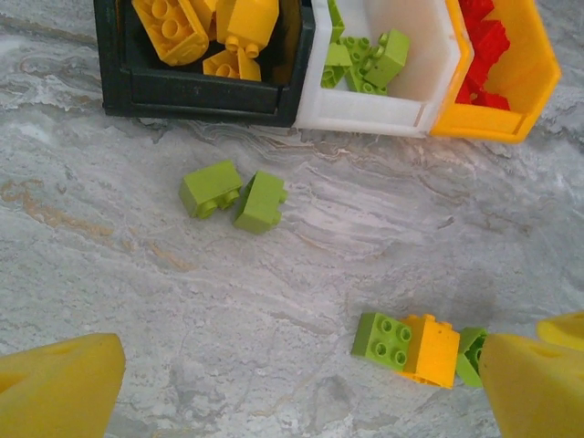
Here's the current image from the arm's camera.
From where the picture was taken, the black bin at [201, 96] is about 0.222 meters away.
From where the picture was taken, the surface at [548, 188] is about 0.392 meters away.
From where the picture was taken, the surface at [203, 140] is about 0.255 meters away.
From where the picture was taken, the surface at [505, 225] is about 0.350 meters away.
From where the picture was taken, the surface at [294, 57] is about 0.227 meters away.
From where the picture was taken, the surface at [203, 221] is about 0.239 meters away.
